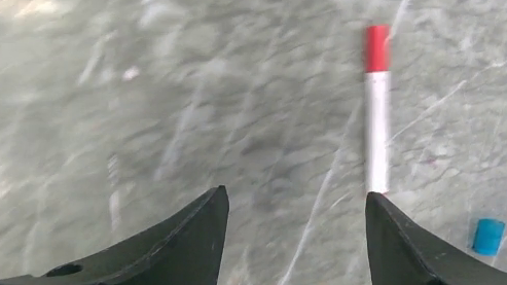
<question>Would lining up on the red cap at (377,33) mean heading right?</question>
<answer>Yes.</answer>
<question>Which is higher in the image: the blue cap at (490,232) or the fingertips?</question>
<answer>The fingertips.</answer>
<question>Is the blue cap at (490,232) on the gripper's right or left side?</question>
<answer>Right.</answer>
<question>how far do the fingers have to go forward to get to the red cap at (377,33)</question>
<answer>About 14.8 centimetres.</answer>
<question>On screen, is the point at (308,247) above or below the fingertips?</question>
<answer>Below.</answer>
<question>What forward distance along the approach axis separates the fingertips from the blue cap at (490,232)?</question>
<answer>About 9.4 centimetres.</answer>
